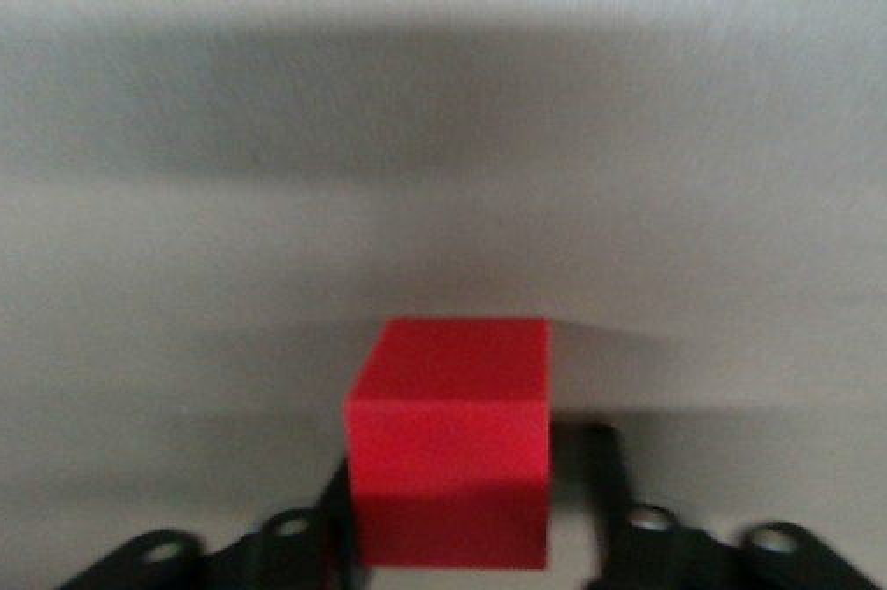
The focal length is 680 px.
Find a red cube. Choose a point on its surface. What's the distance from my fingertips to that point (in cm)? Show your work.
Where the fingertips would meet: pixel (486, 460), depth ~ 16.4 cm
Red cube: pixel (450, 395), depth ~ 11.5 cm
Forward = object depth - fingertip depth = 11.5 - 16.4 = -4.9 cm
Right of the fingertips ~ -0.3 cm
Down from the fingertips ~ -2.9 cm
Distance = sqrt(forward**2 + right**2 + down**2) = sqrt((-4.9)**2 + (-0.3)**2 + (-2.9)**2) = 5.7 cm
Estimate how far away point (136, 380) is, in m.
0.150
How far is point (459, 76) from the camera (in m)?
0.130
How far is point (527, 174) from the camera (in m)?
0.135
